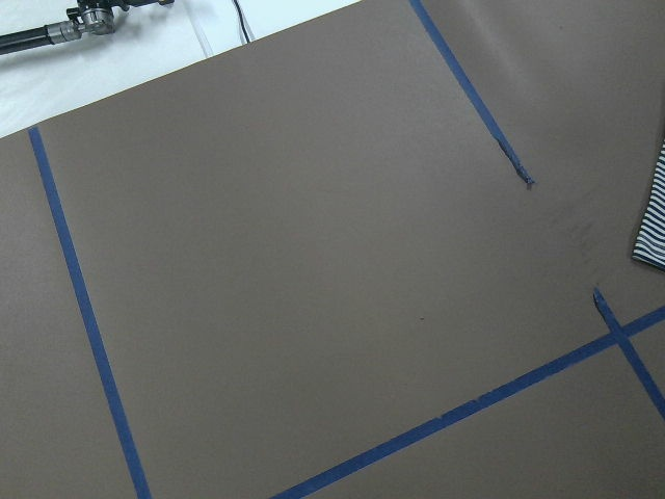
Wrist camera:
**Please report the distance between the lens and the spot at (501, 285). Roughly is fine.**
42 cm or so.

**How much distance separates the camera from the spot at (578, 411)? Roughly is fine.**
About 39 cm.

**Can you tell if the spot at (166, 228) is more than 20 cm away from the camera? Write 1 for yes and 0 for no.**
1

